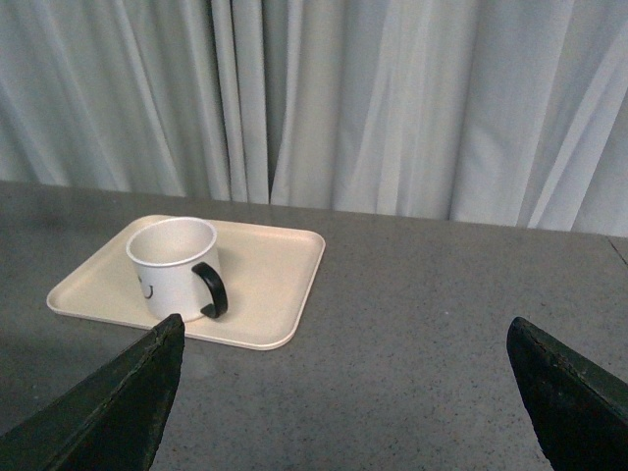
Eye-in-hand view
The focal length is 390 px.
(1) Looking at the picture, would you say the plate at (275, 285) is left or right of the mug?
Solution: right
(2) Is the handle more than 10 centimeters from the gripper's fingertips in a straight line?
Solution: Yes
